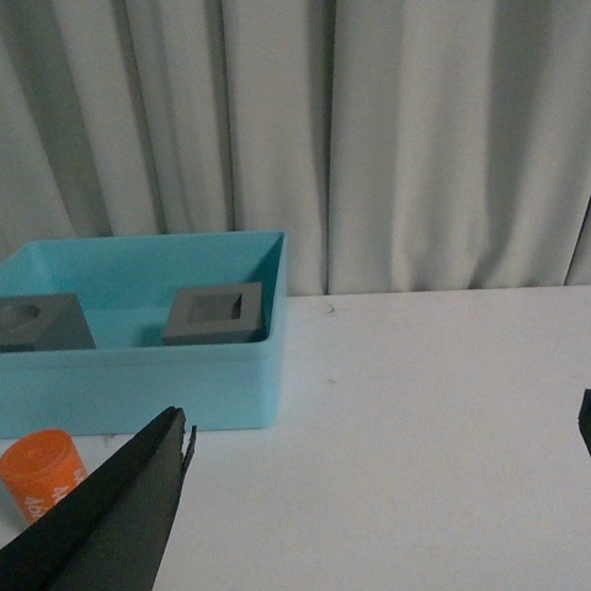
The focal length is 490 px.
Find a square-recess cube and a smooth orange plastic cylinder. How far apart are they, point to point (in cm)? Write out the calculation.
Square-recess cube: at (217, 314), depth ≈ 48.1 cm
Smooth orange plastic cylinder: at (40, 468), depth ≈ 31.7 cm
Difference in the image plane ≈ 12.6 cm
Depth difference = 48.1 - 31.7 = 16.4 cm
Distance = √(difference in the image plane² + depth difference²) = √(12.6² + 16.4²) = 20.7 cm
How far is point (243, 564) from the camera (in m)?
0.344
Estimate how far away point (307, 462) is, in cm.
42.1
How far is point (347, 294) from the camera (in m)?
0.661
